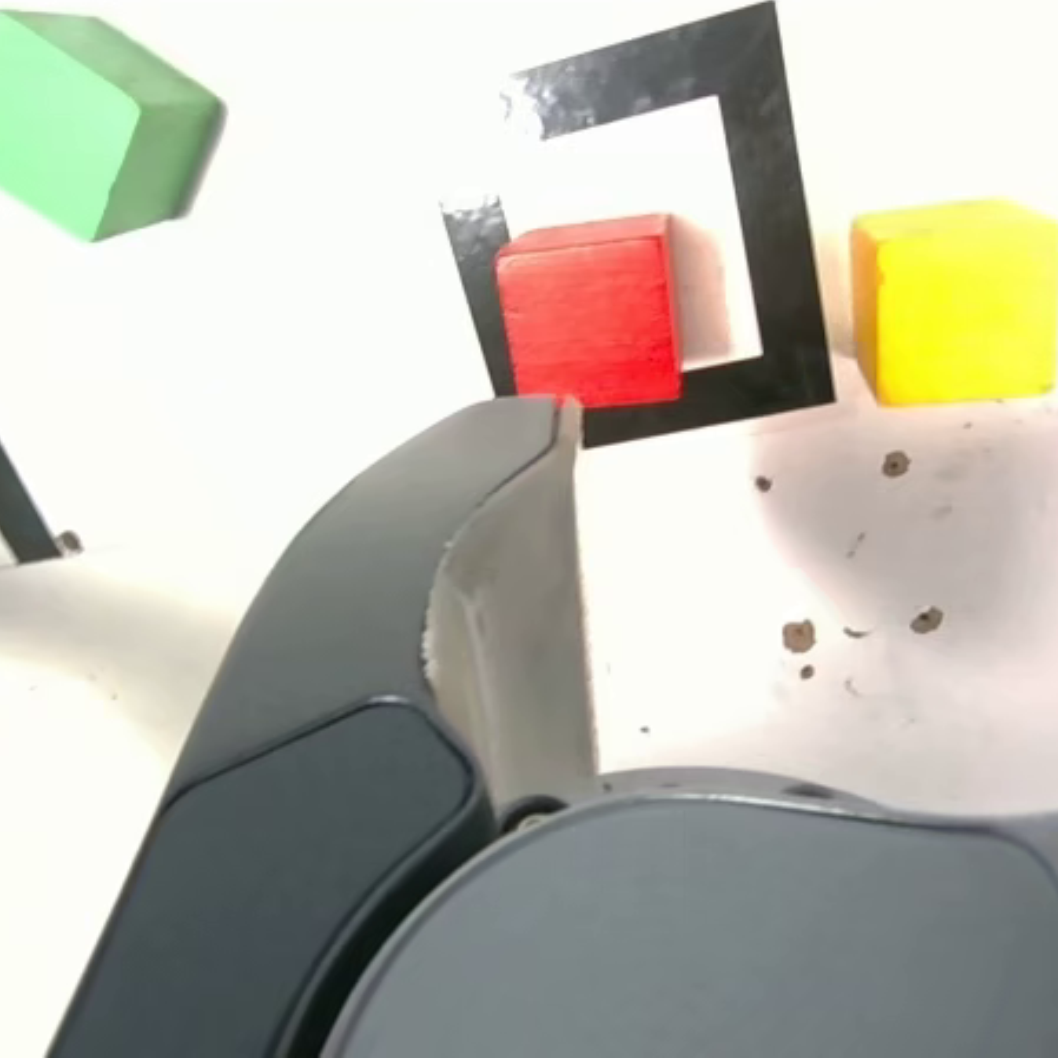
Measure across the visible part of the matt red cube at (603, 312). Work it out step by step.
Actual size ~ 4.0 cm
Edges: (505, 321), (671, 307)
Size in the image = sqrt((671 - 505)**2 + (321 - 307)**2) = 167 px
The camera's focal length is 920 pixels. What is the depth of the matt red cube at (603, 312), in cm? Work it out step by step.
Distance = focal length * actual size / size in the image = 920 * 4.0 / 167 = 22.0 cm
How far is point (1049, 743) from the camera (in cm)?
30.4
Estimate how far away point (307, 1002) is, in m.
0.056
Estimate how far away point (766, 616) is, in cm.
29.7
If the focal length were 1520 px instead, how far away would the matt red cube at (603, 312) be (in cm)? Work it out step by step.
Distance = focal length * actual size / size in the image = 1520 * 4.0 / 167 = 36.4 cm
